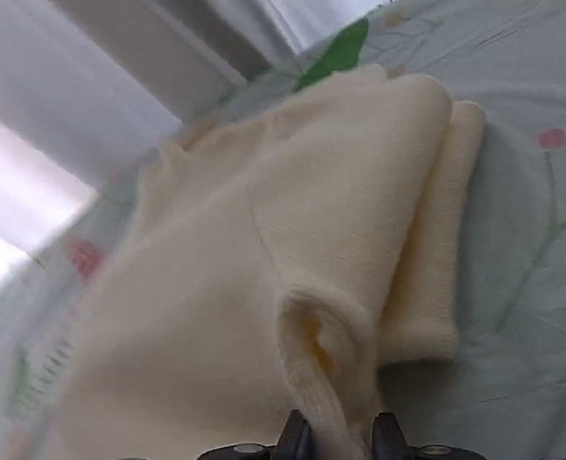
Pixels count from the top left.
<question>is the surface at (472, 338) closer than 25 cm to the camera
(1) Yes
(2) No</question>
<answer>(1)</answer>
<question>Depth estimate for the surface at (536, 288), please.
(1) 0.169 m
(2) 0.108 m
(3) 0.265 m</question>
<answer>(1)</answer>
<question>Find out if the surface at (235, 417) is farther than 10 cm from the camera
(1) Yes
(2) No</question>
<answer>(1)</answer>
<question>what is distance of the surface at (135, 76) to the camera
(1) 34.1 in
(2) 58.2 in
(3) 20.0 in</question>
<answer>(3)</answer>
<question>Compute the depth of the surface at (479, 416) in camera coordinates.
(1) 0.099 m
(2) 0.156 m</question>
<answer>(2)</answer>
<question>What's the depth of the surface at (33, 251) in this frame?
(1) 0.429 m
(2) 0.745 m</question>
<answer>(2)</answer>
